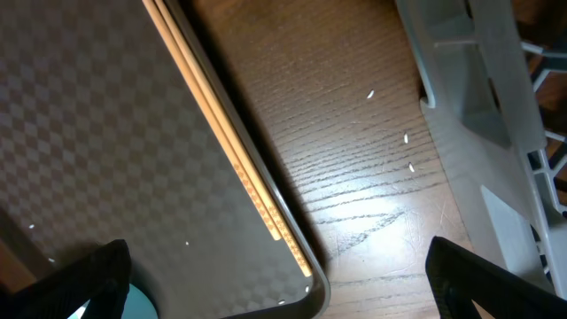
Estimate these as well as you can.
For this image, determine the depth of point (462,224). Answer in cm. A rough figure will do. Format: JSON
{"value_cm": 21}
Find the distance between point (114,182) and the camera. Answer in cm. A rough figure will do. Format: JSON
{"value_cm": 25}
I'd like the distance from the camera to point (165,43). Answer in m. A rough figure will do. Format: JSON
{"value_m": 0.20}
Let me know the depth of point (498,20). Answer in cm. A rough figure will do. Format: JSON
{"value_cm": 8}
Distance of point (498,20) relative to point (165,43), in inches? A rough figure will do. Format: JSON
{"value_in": 7}
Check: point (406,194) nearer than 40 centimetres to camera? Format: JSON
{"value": true}
